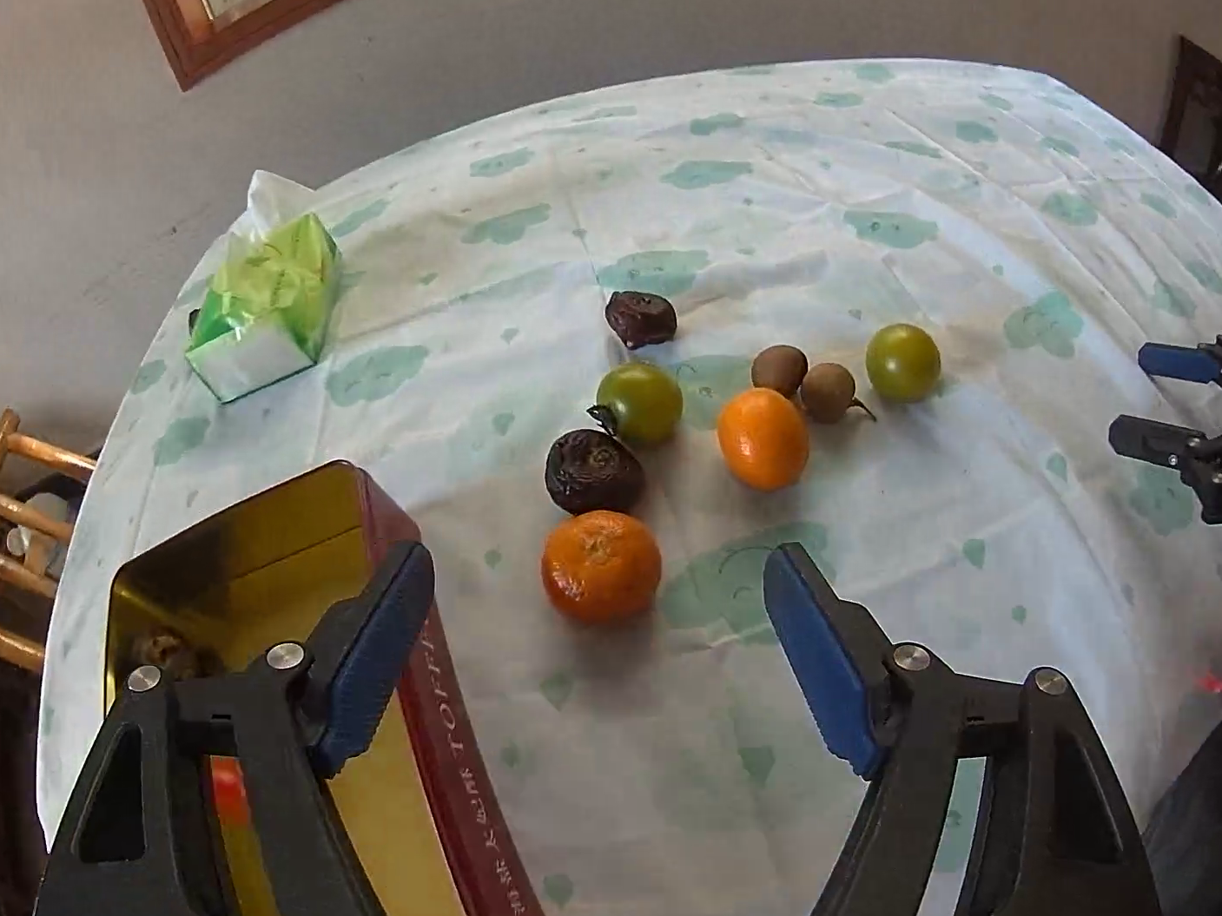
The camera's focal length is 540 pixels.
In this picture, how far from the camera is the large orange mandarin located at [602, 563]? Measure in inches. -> about 6.8 in
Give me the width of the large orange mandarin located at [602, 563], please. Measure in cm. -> about 4.2 cm
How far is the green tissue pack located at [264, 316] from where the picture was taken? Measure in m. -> about 0.290 m
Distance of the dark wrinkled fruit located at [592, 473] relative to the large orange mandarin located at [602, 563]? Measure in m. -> about 0.040 m
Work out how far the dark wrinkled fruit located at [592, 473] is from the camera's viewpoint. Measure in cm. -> about 20.2 cm
